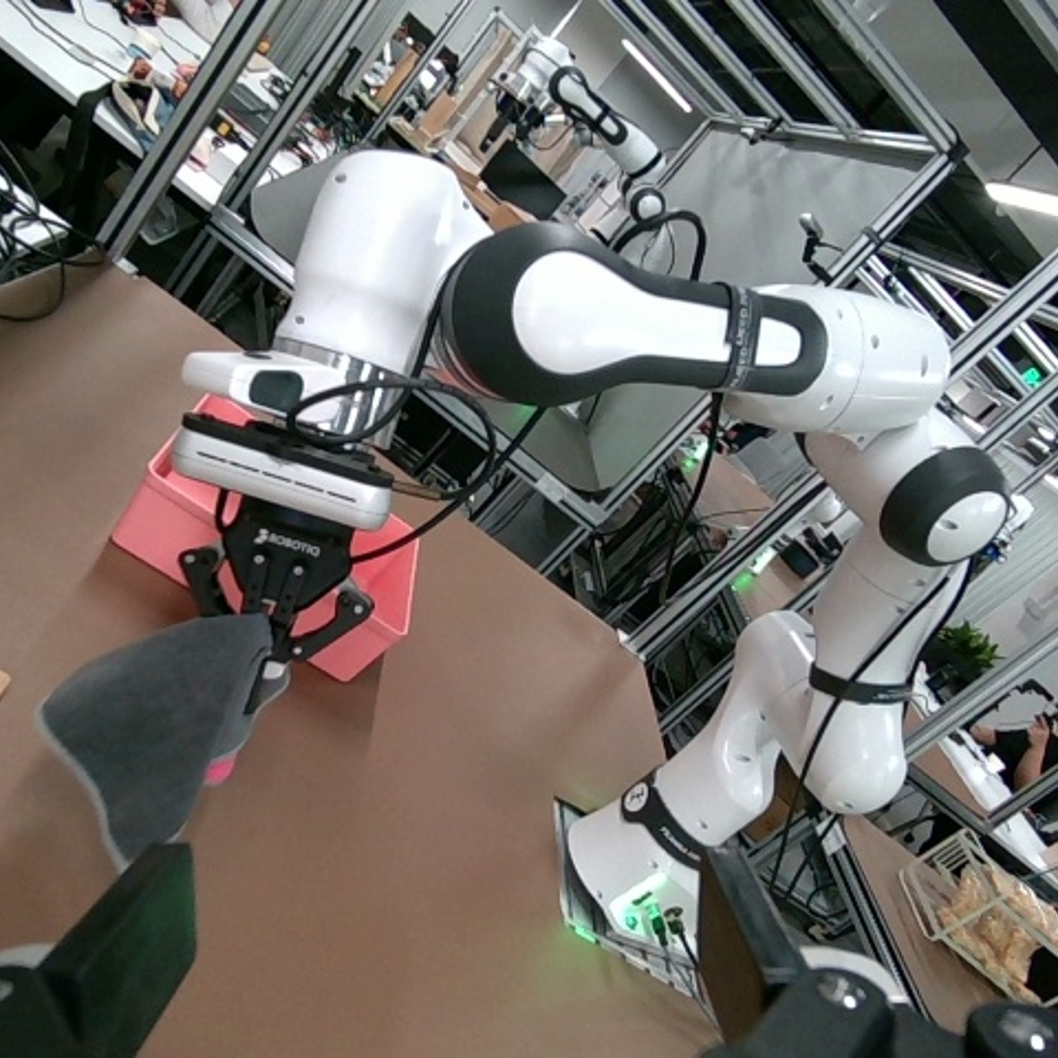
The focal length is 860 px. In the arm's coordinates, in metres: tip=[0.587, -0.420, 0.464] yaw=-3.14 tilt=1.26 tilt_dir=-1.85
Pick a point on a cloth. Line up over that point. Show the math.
Cloth: at (137, 721)
Spot straight below the gripper: below the image
Gap right in the image ≈ -0.026 m
Gap up in the image ≈ 0.298 m
Image right, in the arm's axes = (cos(yaw), sin(yaw)) = (cos(-3.14), sin(-3.14)) = (-1.000, -0.002)
Image up, in the arm's axes = (-sin(yaw), cos(yaw)) = (0.002, -1.000)
Move = gap right × image right + gap up × image up = -0.026 × (-1.000, -0.002) + 0.298 × (0.002, -1.000) = (0.027, -0.298) m
New position = tip + move = (0.587, -0.420) + (0.027, -0.298) = (0.614, -0.718) m
Distance to move = √(0.027² + (-0.298)²) = 0.299 m
Lined up already (within 0.02 m)? 0.299 ≥ 0.02, so no
